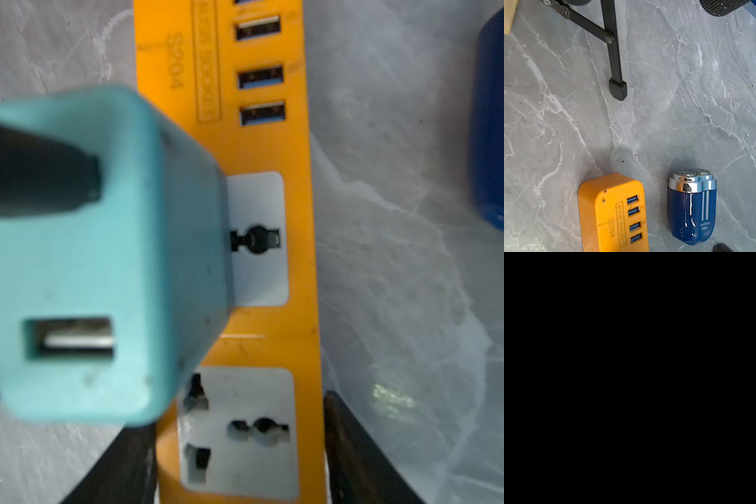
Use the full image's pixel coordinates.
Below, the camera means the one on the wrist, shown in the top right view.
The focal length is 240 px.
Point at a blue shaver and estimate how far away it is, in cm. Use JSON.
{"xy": [692, 208], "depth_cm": 24.1}
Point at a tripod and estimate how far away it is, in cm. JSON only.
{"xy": [605, 22], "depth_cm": 16.2}
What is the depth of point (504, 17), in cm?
17.1
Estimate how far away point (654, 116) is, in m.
0.255
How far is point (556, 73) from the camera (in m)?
0.199
